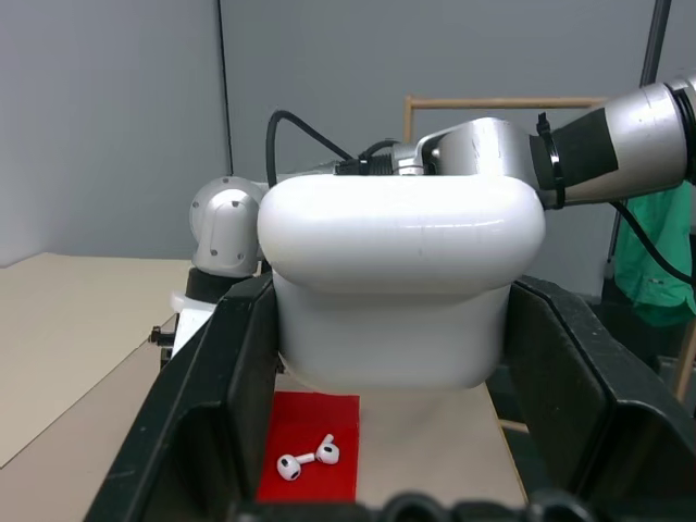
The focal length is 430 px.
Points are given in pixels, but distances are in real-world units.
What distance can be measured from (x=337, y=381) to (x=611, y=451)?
0.164 feet

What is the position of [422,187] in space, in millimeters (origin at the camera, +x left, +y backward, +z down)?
(-13, -74, -13)

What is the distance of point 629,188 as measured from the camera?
27.5 centimetres

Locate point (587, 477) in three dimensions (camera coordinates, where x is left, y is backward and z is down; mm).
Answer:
(-36, -64, 32)

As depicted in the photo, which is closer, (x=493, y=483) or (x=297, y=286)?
(x=297, y=286)

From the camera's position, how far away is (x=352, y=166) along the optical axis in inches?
12.47

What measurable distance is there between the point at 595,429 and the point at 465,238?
0.033 metres

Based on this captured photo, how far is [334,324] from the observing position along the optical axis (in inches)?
3.37

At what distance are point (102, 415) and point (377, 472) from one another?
0.233m

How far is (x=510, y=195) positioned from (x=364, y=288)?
0.030m

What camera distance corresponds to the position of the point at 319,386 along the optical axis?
0.303 feet

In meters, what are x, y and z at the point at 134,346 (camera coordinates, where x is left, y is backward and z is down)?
(0.232, -0.461, 0.090)

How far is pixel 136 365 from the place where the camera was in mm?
425

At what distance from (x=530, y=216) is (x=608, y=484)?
0.042m

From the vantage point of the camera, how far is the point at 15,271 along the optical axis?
2.225 feet

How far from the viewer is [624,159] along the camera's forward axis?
0.265m

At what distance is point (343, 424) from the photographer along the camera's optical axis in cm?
33.6

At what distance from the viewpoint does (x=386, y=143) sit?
31.2 centimetres

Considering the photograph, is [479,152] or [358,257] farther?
[479,152]

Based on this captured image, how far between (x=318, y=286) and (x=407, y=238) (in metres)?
0.018

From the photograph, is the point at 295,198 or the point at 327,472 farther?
the point at 327,472
